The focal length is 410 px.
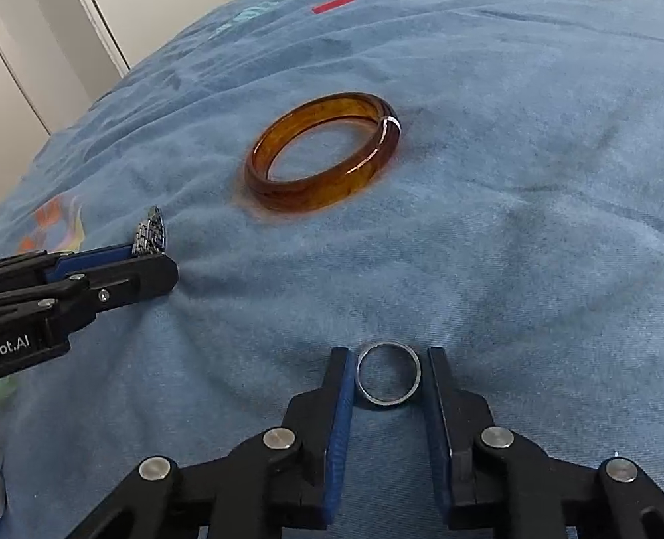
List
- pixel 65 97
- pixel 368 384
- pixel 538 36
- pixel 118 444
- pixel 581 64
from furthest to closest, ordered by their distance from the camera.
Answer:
pixel 65 97
pixel 538 36
pixel 581 64
pixel 118 444
pixel 368 384

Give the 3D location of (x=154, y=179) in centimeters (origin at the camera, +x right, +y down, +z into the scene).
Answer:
(-11.3, -5.5, 23.7)

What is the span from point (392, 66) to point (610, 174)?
0.142 meters

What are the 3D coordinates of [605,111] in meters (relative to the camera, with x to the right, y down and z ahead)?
(0.116, -0.069, 0.138)

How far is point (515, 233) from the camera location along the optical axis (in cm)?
12.1

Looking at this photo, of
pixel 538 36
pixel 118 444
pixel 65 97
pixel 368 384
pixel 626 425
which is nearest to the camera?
pixel 626 425

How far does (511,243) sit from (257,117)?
17.1 centimetres

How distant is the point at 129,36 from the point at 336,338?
1154 millimetres

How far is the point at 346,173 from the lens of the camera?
0.161m

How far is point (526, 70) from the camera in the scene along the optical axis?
0.171 meters

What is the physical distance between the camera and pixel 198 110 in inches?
10.74

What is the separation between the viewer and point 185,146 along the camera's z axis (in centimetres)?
24.5

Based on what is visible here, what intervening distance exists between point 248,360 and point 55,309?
7.0 cm

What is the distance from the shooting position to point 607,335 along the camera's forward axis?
91 mm

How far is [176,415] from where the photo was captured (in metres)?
0.134

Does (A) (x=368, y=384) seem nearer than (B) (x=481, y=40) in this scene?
Yes

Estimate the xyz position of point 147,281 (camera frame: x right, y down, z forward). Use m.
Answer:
(-0.080, 0.006, 0.165)

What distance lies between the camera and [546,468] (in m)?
0.063

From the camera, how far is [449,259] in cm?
12.6

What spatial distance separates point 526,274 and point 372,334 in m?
0.050

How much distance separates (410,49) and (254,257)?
161mm

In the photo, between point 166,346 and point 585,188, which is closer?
point 585,188

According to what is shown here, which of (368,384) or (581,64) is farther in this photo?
(581,64)
